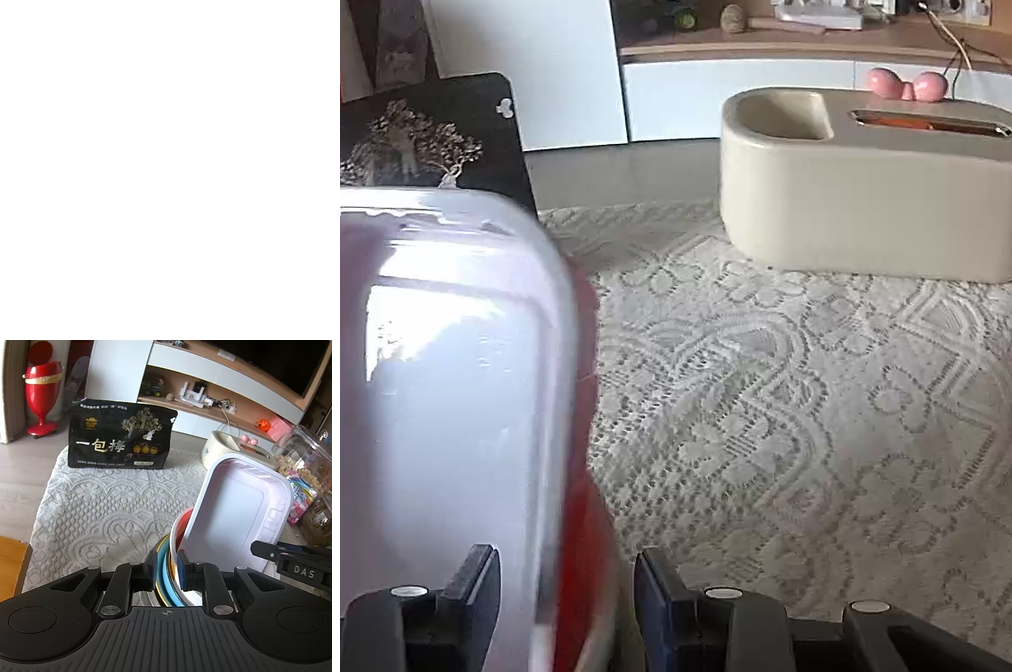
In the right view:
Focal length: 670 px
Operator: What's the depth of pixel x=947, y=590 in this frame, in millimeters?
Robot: around 282 millimeters
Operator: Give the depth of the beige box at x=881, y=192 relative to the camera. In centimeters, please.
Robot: around 42.5 centimeters
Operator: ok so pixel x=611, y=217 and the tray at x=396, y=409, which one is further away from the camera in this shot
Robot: pixel x=611, y=217
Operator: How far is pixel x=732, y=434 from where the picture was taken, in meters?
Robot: around 0.363 meters
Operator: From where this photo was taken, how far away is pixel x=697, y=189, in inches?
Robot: around 59.0 inches
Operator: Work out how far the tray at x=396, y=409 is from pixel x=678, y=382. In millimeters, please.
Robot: around 243 millimeters
